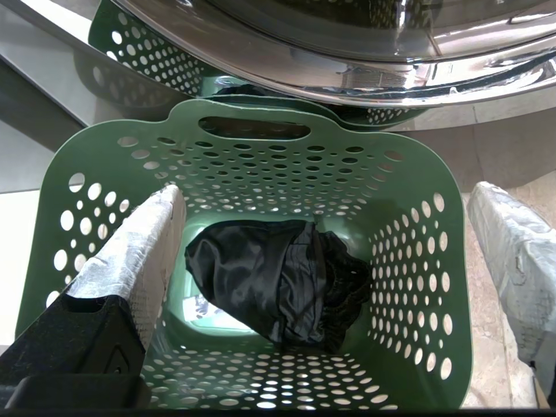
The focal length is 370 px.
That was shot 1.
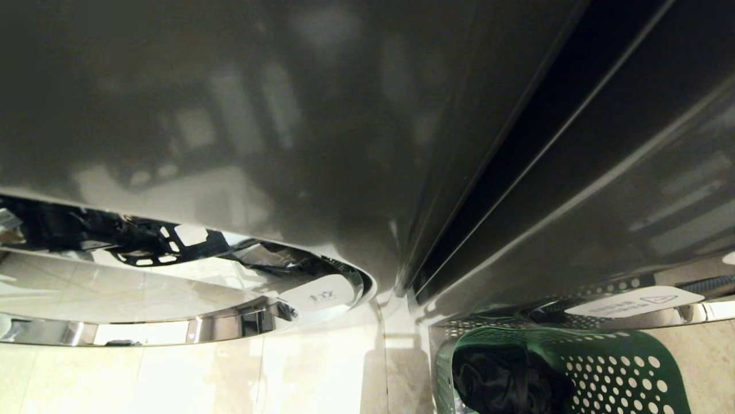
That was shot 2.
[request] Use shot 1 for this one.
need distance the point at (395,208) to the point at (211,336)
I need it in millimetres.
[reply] 343 mm
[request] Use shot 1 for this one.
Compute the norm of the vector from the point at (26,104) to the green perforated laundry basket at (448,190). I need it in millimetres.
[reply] 435 mm
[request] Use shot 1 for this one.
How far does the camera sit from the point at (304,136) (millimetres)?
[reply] 359 mm
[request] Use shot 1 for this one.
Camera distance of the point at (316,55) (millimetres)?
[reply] 268 mm
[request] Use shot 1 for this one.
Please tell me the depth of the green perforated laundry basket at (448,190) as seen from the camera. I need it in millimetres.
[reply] 345 mm
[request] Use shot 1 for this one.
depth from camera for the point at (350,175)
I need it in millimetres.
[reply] 442 mm
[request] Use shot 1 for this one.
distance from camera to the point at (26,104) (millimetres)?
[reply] 408 mm
